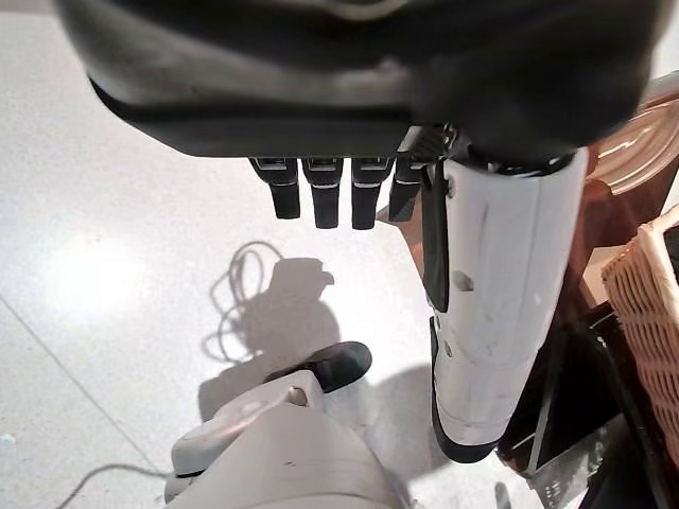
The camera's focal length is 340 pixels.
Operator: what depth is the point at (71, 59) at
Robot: about 54.7 cm
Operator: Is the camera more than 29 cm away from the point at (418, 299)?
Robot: yep
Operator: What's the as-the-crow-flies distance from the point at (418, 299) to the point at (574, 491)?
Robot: about 34.4 cm
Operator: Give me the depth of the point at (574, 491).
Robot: about 48.9 cm
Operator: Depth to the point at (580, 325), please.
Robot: about 30.9 cm
